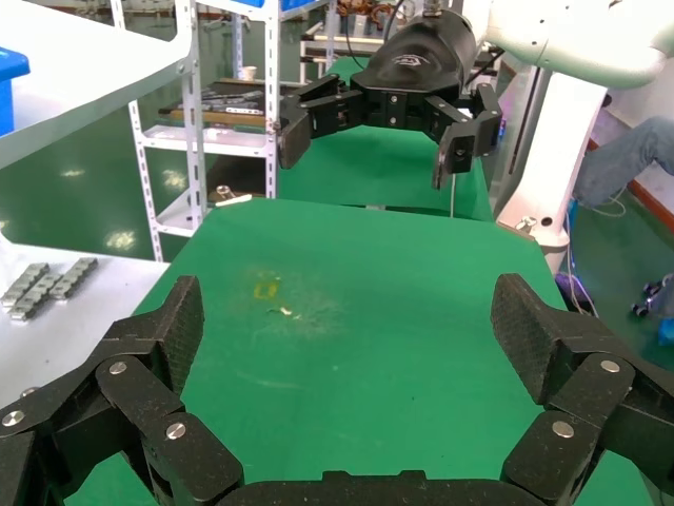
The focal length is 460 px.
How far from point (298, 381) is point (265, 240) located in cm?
30.5

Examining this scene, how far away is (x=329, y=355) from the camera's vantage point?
0.56 metres

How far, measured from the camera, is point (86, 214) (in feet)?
7.28

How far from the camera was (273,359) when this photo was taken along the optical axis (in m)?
0.54

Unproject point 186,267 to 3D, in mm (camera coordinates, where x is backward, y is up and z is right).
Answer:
(-674, -21, -225)

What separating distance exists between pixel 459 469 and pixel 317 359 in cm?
19.4

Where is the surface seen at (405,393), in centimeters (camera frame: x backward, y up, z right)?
(-52.3, -16.0, 7.7)

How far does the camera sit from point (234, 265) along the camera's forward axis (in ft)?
2.28

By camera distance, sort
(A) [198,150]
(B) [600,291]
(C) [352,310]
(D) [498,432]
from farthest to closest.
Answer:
1. (B) [600,291]
2. (A) [198,150]
3. (C) [352,310]
4. (D) [498,432]

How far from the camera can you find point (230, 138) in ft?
4.85

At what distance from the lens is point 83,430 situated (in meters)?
0.09

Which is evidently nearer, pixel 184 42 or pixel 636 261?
pixel 184 42

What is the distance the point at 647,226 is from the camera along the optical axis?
9.366 feet

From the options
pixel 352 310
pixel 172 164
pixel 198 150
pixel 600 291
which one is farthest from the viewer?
pixel 172 164

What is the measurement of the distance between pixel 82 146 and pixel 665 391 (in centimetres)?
341.5

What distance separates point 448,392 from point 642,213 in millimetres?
3098

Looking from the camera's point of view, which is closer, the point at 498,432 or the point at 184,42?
the point at 498,432

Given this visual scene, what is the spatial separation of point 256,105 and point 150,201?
0.50 metres

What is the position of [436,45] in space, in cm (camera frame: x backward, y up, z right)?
(-35.0, 15.6, 7.4)

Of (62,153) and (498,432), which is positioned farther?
(62,153)

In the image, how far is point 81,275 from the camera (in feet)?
2.61

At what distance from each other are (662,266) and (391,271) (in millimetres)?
2386

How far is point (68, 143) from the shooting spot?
2944 millimetres
